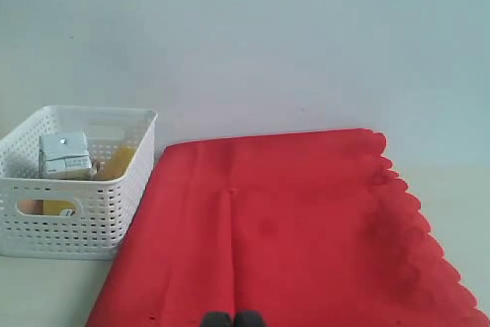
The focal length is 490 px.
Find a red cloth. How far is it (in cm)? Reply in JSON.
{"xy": [295, 228], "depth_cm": 52.0}
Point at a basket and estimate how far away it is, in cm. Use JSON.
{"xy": [67, 238], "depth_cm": 46.8}
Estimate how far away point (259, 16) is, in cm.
59.7
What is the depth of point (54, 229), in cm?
46.3
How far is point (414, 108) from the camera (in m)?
0.66
